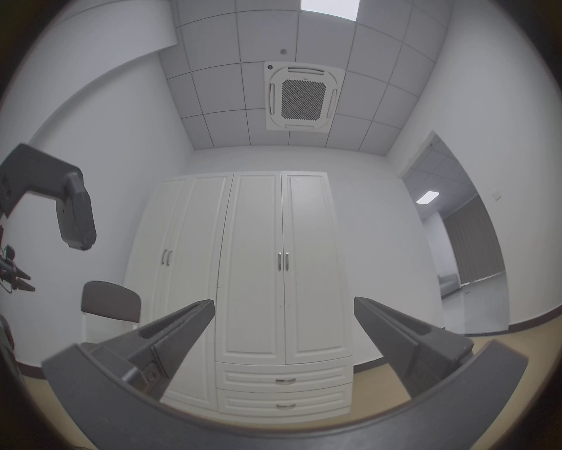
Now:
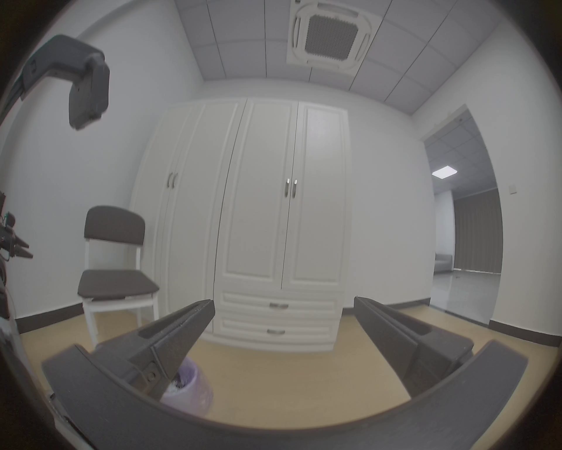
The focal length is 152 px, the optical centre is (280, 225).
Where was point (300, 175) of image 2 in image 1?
[290, 246]
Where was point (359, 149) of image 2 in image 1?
[344, 203]
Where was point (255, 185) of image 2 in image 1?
[248, 262]
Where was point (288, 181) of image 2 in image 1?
[280, 253]
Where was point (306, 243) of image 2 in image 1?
[306, 314]
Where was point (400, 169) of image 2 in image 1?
[386, 213]
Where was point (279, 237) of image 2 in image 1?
[278, 312]
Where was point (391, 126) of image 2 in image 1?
[370, 173]
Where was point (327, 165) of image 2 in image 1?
[315, 232]
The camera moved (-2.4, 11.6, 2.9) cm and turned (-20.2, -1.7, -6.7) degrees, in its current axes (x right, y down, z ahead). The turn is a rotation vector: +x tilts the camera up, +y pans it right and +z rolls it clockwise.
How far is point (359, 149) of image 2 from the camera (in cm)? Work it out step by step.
In image 1: (344, 203)
Lens distortion: too large to triangulate
Estimated depth ≈ 156.2 cm
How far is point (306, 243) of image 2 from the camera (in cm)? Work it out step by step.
In image 1: (306, 314)
Lens distortion: too large to triangulate
Estimated depth ≈ 87.4 cm
